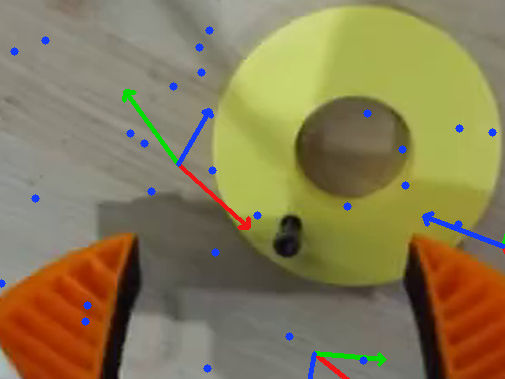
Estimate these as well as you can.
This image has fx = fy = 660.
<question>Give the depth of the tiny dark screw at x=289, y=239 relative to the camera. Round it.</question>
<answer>roughly 21cm</answer>
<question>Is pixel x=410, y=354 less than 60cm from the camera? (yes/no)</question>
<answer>yes</answer>
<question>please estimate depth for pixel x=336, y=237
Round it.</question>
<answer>roughly 22cm</answer>
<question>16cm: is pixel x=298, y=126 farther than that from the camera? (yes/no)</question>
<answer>yes</answer>
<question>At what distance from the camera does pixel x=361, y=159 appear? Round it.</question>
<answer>roughly 22cm</answer>
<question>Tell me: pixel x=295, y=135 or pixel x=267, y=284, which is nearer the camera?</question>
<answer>pixel x=295, y=135</answer>
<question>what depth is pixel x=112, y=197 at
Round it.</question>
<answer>roughly 24cm</answer>
